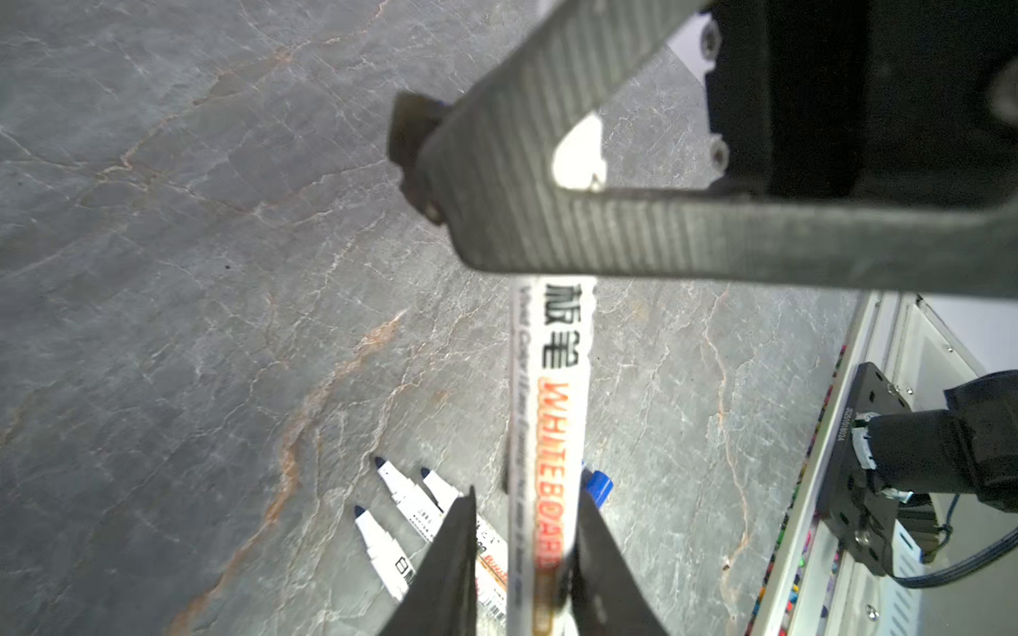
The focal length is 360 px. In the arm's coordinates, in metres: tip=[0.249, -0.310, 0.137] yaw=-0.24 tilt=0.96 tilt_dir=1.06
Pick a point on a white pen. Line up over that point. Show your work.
White pen: at (390, 562)
Going straight down, the gripper lands at: (512, 520)
Offset right in the picture ≈ -0.019 m
Offset up in the picture ≈ -0.022 m
Picture right, in the arm's axes = (cos(yaw), sin(yaw)) = (cos(-0.24), sin(-0.24)) = (0.971, -0.238)
Picture up, in the arm's axes = (-sin(yaw), cos(yaw)) = (0.238, 0.971)
Move = offset right × picture right + offset up × picture up = -0.019 × (0.971, -0.238) + (-0.022) × (0.238, 0.971) = (-0.024, -0.017) m
Goal = tip + move = (0.249, -0.310) + (-0.024, -0.017) = (0.225, -0.327) m
Distance to move = √((-0.024)² + (-0.017)²) = 0.029 m
Already lined up (within 0.02 m)? 0.029 ≥ 0.02, so no
